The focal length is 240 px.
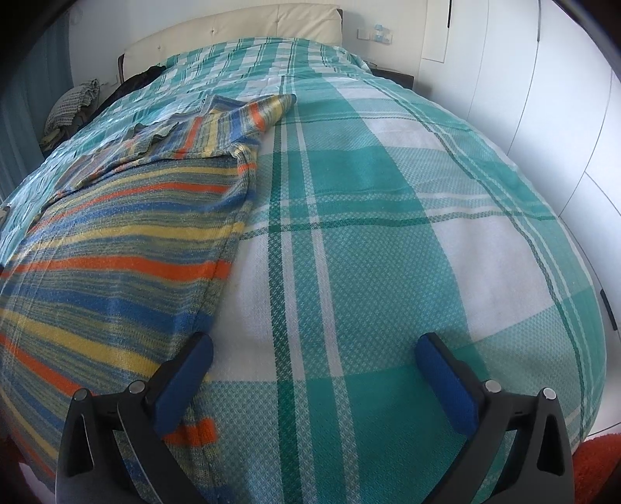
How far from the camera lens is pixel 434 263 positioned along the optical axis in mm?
114

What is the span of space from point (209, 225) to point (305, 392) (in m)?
0.107

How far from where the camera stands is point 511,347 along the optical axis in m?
0.087

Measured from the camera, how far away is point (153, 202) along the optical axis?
0.141 metres

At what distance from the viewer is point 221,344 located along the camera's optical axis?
0.314ft

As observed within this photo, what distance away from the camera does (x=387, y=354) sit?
94 mm

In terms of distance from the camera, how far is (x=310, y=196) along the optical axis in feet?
0.476

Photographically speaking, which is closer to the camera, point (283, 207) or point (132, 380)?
point (132, 380)

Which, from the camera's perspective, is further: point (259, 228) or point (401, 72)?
point (401, 72)

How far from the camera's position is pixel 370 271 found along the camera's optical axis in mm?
115

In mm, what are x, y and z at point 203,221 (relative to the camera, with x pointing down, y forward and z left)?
(-28, 135, 68)

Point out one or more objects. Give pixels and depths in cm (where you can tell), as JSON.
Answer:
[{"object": "striped knit garment", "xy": [116, 247], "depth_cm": 11.4}, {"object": "cream padded headboard", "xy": [240, 27]}]

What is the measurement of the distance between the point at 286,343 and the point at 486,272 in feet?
0.373

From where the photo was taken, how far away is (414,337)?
98mm

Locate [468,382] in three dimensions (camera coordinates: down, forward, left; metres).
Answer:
(0.038, 0.061, -0.051)

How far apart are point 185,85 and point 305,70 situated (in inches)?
23.98

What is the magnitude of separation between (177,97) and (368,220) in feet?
1.814

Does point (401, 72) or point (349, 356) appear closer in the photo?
point (349, 356)
